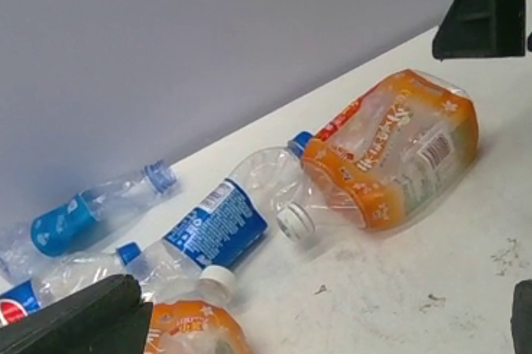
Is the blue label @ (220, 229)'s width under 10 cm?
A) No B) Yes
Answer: B)
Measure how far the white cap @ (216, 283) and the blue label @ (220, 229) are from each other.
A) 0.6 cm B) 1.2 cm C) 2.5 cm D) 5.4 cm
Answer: D)
